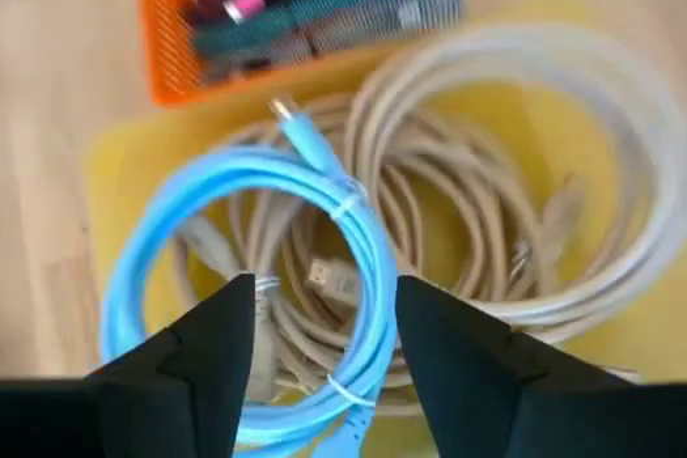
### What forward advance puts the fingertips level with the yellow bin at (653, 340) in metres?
0.07

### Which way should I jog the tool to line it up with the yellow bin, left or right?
right

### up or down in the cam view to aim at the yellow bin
down

